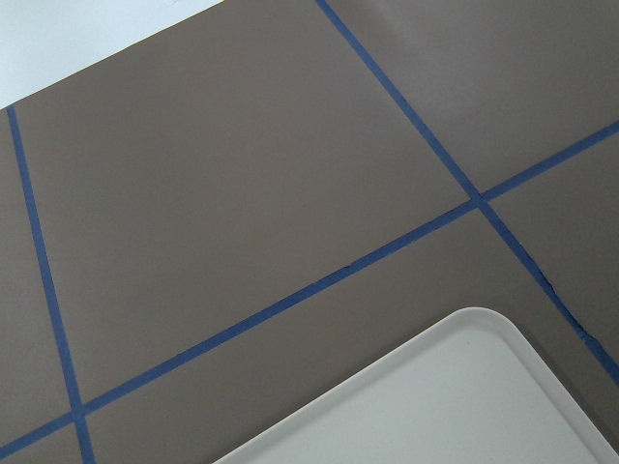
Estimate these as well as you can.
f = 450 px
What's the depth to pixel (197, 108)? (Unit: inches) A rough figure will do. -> ~20in
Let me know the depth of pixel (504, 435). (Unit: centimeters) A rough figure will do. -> ~33cm
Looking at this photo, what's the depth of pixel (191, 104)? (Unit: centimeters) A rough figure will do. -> ~51cm
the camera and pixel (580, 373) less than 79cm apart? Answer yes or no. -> Yes
